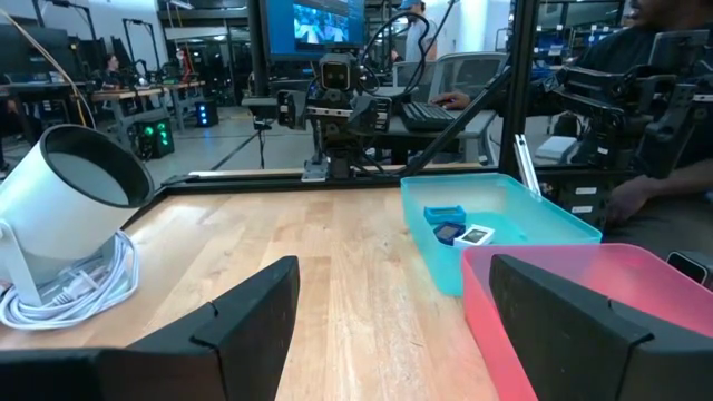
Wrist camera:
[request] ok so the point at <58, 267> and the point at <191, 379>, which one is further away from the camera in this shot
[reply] The point at <58, 267>.
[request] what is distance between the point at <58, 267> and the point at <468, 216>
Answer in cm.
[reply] 55.5 centimeters.
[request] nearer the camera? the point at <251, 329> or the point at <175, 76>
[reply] The point at <251, 329>.
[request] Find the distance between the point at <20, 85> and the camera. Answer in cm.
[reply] 341.4 centimeters.
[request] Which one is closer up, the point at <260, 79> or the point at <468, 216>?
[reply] The point at <468, 216>.
